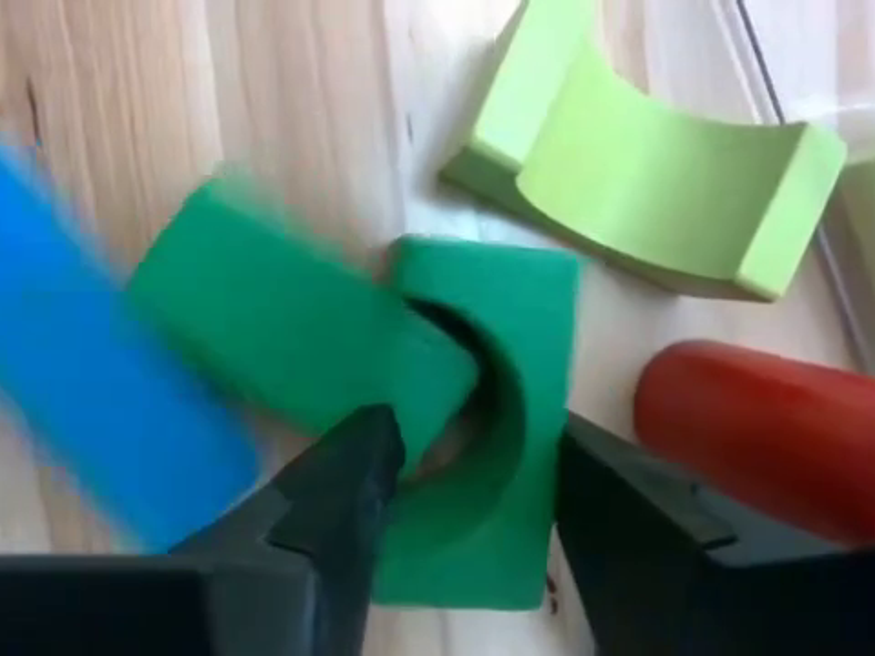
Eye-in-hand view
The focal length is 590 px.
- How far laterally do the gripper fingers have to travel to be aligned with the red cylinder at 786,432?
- right by 4.4 centimeters
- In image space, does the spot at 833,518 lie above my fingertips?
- no
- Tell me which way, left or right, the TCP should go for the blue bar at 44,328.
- left
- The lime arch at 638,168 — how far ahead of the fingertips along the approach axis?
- roughly 1.4 centimeters
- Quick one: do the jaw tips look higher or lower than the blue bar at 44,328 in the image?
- lower
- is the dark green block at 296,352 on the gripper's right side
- no
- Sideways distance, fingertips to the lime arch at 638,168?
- right by 3.1 centimeters
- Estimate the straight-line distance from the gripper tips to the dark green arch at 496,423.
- roughly 0.6 centimeters
